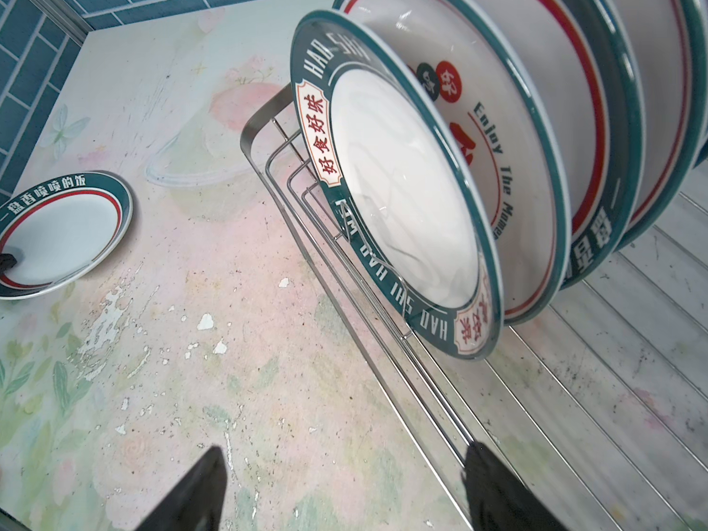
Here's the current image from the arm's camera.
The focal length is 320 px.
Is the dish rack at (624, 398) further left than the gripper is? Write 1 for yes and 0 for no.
0
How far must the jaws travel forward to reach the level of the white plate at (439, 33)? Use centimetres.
Moving straight along its axis, the tool tip reaches the level of the white plate at (439, 33) after 10.4 cm.
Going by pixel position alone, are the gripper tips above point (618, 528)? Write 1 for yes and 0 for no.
1.
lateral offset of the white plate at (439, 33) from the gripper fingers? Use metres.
With respect to the gripper tips, the lateral displacement of the white plate at (439, 33) is 0.044 m right.
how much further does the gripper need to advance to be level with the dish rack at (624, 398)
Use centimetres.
Looking down the gripper's axis, the fingertips are behind the dish rack at (624, 398) by 10.6 cm.
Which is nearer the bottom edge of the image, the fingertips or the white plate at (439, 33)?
The fingertips are closer to the bottom edge than the white plate at (439, 33).
